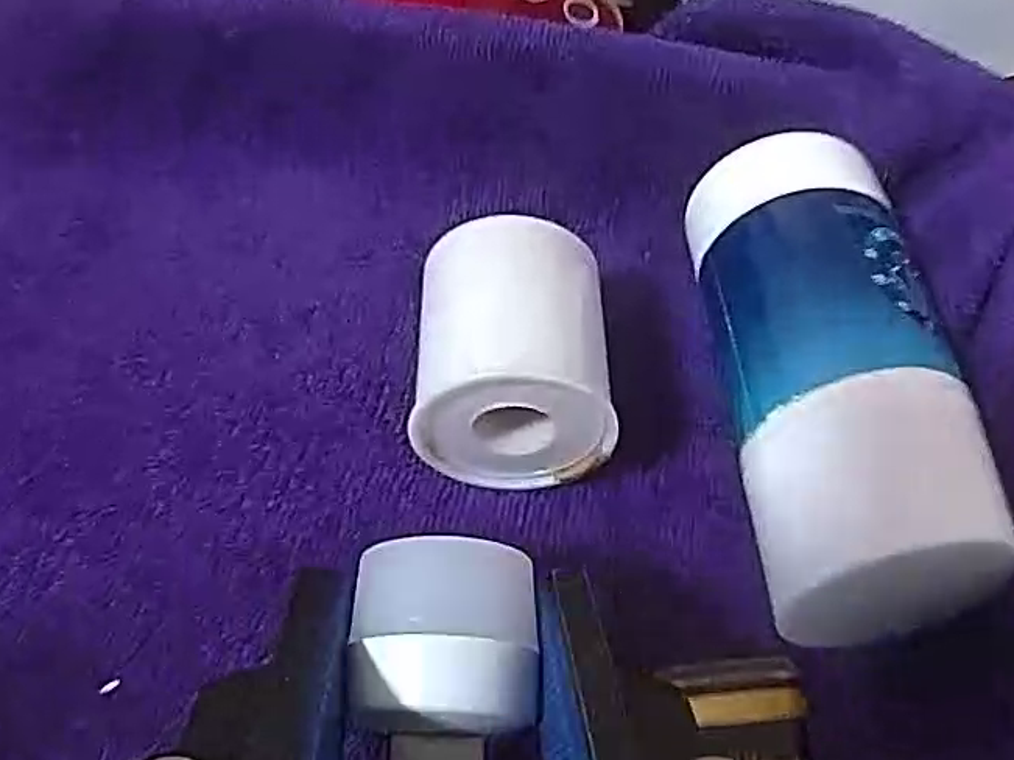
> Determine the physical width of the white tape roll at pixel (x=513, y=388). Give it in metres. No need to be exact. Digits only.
0.03
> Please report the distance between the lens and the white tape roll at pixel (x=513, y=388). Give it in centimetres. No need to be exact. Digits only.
13
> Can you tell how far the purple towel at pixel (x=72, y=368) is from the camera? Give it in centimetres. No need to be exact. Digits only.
16
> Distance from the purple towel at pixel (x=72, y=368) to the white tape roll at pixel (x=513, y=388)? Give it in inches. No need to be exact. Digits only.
3
